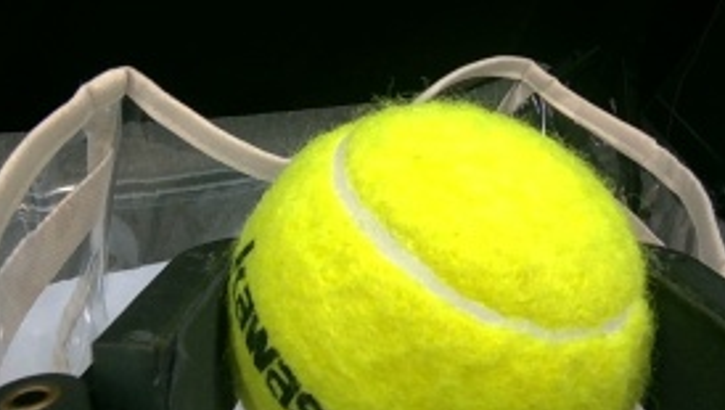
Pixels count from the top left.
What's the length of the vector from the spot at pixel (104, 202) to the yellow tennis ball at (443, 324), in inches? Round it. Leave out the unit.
7
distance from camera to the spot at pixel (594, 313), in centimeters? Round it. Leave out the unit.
7
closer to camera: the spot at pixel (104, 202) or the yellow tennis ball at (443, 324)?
yellow tennis ball at (443, 324)
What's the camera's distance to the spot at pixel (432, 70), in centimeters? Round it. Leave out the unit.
132
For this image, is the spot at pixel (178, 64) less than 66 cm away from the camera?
no
